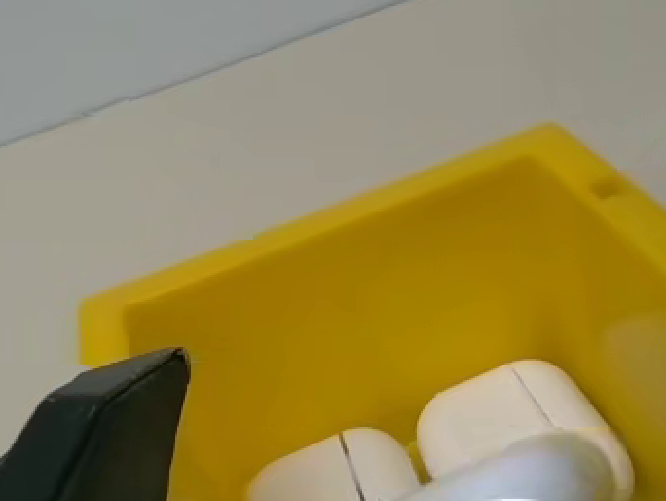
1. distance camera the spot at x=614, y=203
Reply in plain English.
From where the picture was taken, the spot at x=614, y=203 is about 0.162 meters away.
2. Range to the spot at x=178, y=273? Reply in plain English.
From the lens, the spot at x=178, y=273 is about 0.173 meters away.
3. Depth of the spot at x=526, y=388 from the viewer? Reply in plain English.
The spot at x=526, y=388 is at a depth of 0.179 meters.
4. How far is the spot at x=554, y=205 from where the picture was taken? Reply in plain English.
The spot at x=554, y=205 appears at a camera distance of 0.177 meters.
